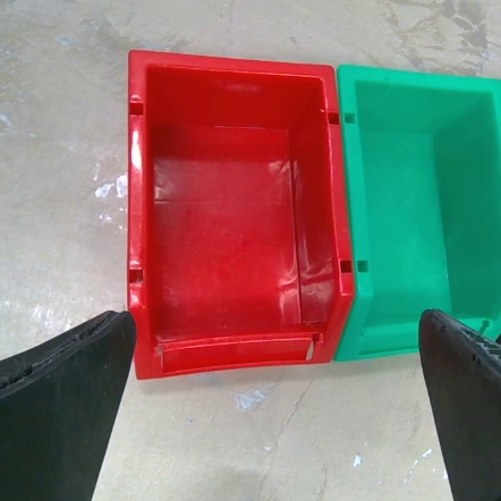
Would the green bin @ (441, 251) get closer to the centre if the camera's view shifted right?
Yes.

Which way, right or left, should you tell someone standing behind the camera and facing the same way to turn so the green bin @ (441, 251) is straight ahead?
Right.

